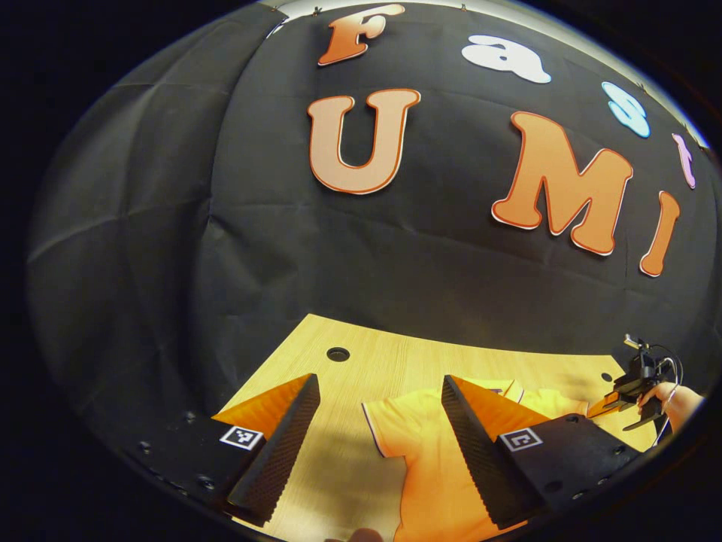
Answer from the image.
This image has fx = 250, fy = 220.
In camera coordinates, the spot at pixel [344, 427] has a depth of 34.1 centimeters.
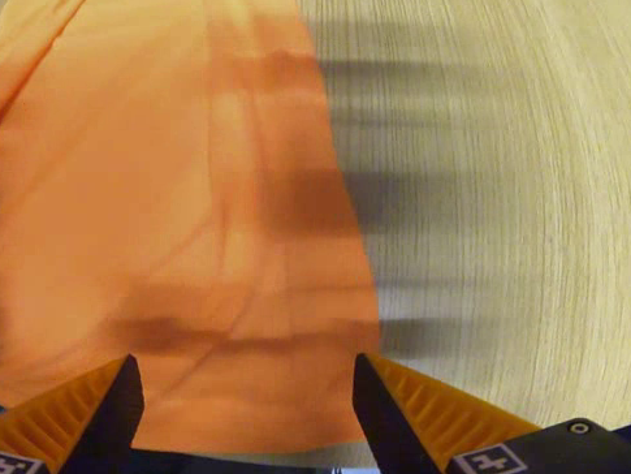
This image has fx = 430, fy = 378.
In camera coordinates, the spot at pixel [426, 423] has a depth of 10.6 centimeters.
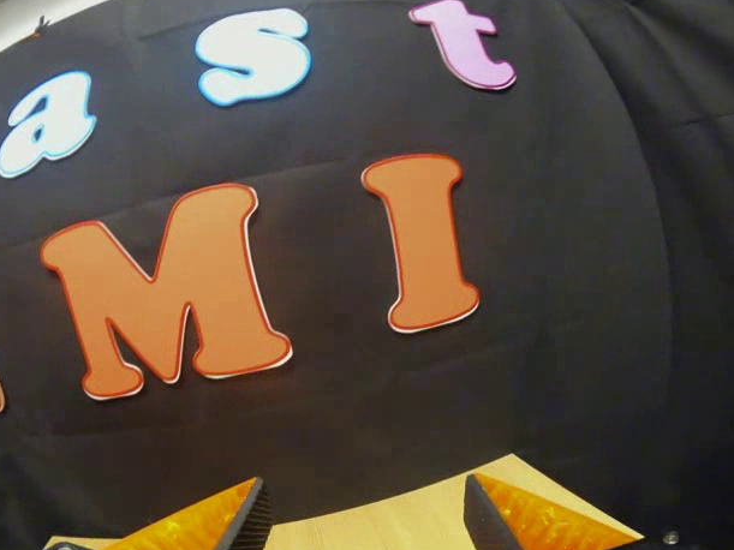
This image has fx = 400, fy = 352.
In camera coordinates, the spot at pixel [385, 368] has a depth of 60.4 centimeters.
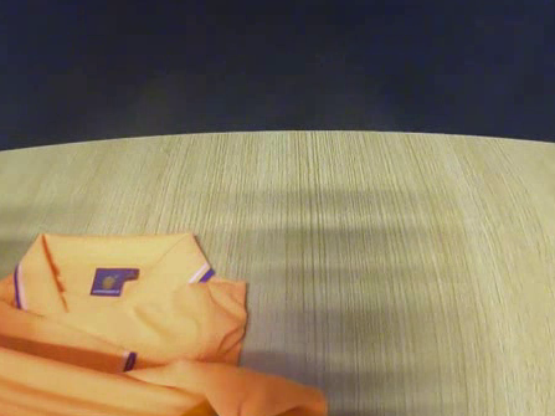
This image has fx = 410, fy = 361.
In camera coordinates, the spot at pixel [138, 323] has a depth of 25.8 centimeters.
